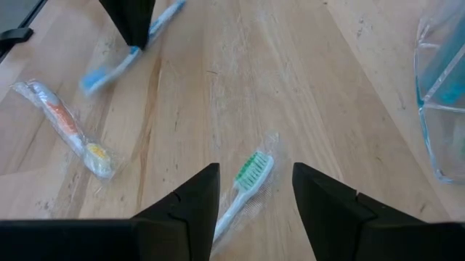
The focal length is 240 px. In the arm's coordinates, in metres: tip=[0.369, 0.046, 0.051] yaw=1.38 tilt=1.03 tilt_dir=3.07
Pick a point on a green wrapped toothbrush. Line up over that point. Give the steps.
Green wrapped toothbrush: pixel (247, 181)
Spot straight below the gripper: (266, 209)
Gap right in the image: about -0.010 m
Gap up in the image: about 0.016 m
Image right, in the arm's axes = (cos(yaw), sin(yaw)) = (cos(1.38), sin(1.38)) = (0.190, 0.982)
Image up, in the arm's axes = (-sin(yaw), cos(yaw)) = (-0.982, 0.190)
Move = gap right * image right + gap up * image up = -0.010 * (0.190, 0.982) + 0.016 * (-0.982, 0.190) = (-0.018, -0.007) m
Target = tip + move = (0.369, 0.046) + (-0.018, -0.007) = (0.351, 0.039) m
Distance to move = sqrt((-0.018)^2 + (-0.007)^2) = 0.019 m
Lined up before the move (within 0.02 m)? 0.019 < 0.02, so yes
